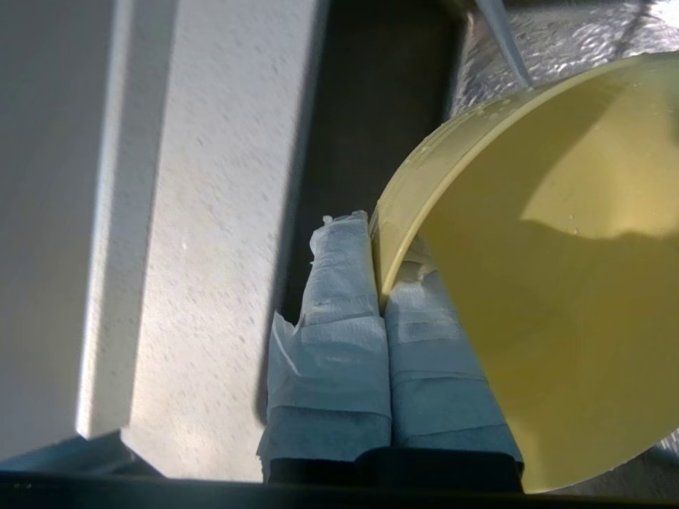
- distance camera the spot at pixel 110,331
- 413 mm
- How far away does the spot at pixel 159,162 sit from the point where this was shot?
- 389 mm
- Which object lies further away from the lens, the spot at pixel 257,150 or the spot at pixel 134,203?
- The spot at pixel 134,203
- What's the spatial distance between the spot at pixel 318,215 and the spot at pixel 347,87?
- 105 mm
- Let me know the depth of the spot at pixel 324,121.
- 351 mm
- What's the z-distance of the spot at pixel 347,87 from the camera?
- 366 mm
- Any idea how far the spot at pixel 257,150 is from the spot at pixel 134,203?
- 140 mm
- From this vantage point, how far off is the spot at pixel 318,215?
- 364 mm
